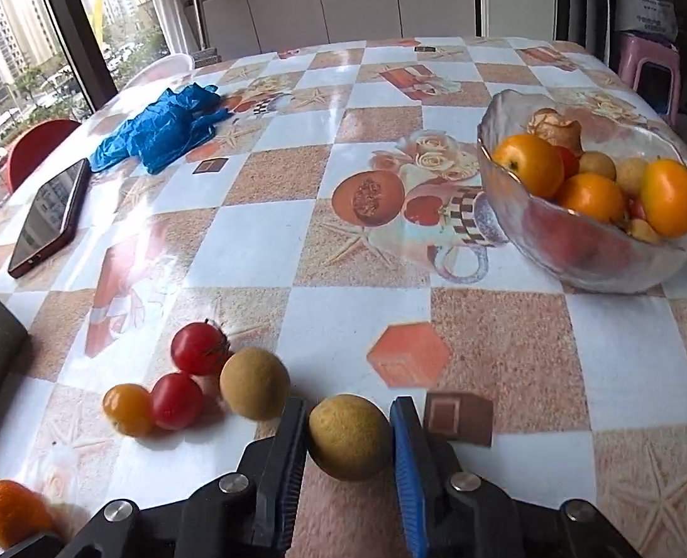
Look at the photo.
### From where this photo was taken, how far away is the tan longan at (x=351, y=437), in centimeters?
10.1 cm

### Which one is more distant from the lens: pixel (x=71, y=493) or pixel (x=440, y=0)?
pixel (x=440, y=0)

### Less than 8 cm from the camera: is that where pixel (x=600, y=337) is?
no

### How much depth separates pixel (x=195, y=531) from pixel (x=649, y=308), in centimeters?
8.5 cm

### does pixel (x=362, y=538) sit further than 17 cm away from the lens
no

